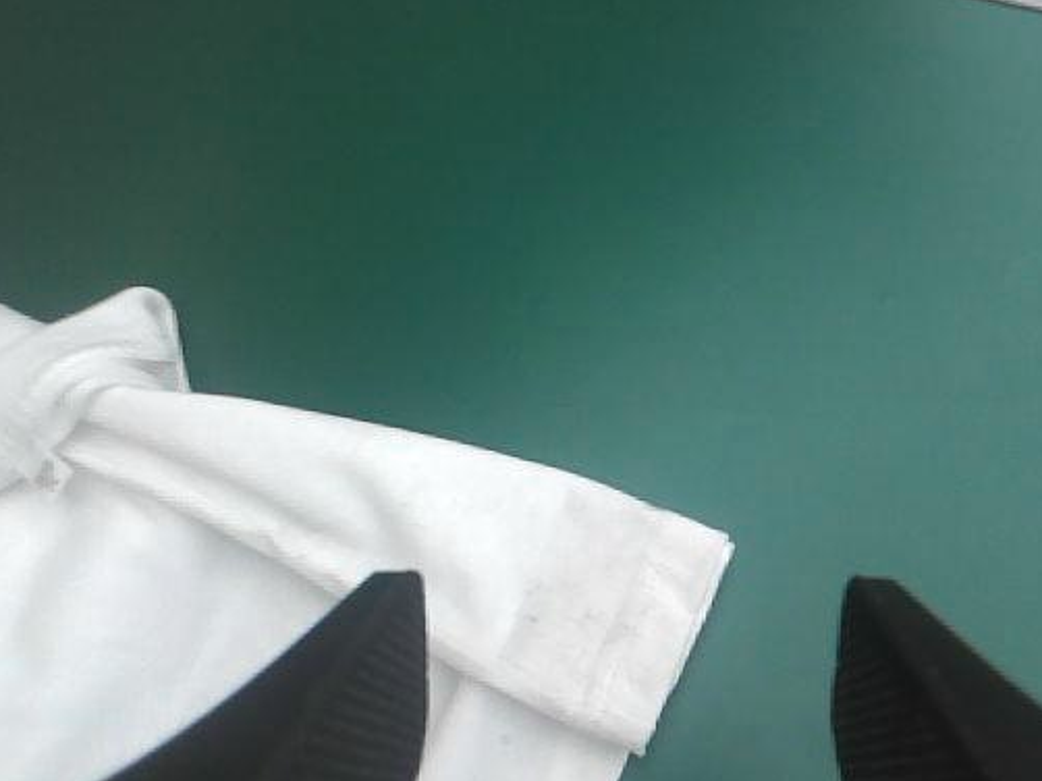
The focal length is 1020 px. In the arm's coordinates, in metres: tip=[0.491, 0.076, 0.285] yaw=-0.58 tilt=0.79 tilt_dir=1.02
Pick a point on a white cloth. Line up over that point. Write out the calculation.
White cloth: pixel (158, 530)
Where the gripper would land: (636, 768)
Offset right in the picture ≈ -0.154 m
Offset up in the picture ≈ 0.070 m
Picture right, in the arm's axes = (cos(yaw), sin(yaw)) = (cos(-0.58), sin(-0.58)) = (0.836, -0.548)
Picture up, in the arm's axes = (-sin(yaw), cos(yaw)) = (0.548, 0.836)
Move = offset right × picture right + offset up × picture up = -0.154 × (0.836, -0.548) + 0.070 × (0.548, 0.836) = (-0.090, 0.143) m
Goal = tip + move = (0.491, 0.076) + (-0.090, 0.143) = (0.401, 0.219) m
Length of the move = √((-0.090)² + 0.143²) = 0.169 m
Lined up before the move (within 0.02 m)? 0.169 ≥ 0.02, so no
